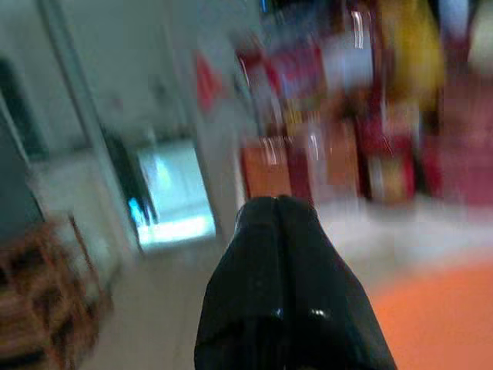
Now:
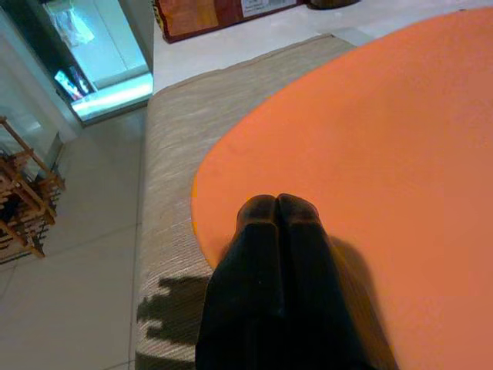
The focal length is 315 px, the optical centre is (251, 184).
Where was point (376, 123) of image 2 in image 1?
[441, 342]
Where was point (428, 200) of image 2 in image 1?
out of view
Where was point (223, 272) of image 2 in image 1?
on the gripper
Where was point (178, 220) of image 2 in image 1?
out of view
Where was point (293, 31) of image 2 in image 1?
[357, 224]
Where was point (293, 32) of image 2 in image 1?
[357, 226]
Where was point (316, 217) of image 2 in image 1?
on the gripper
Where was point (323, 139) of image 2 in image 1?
[398, 350]
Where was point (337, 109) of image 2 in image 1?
[407, 322]
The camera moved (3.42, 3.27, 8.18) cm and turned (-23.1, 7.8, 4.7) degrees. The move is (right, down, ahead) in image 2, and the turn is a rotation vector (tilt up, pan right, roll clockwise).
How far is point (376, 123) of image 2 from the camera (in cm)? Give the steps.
In image 1: (441, 342)
Lens distortion: small
Corrected for the turn = (441, 342) rotated by (23.1, -7.8, -4.7) degrees = (378, 187)
Shift in y = 187 - 123 = 64 px
Pixels from centre = 187 - 184 = 3 px
Depth = (focal length * move down - pixels from centre * move ahead) / shift = (315 * 3.27 - 3 * 8.18) / 64 = (1030.05 - 24.54) / 64 = 1005.51 / 64 = 15.7 cm
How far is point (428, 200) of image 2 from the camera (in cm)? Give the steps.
In image 1: out of view, so can't triangulate
Depth by eye ~ 11.7 cm
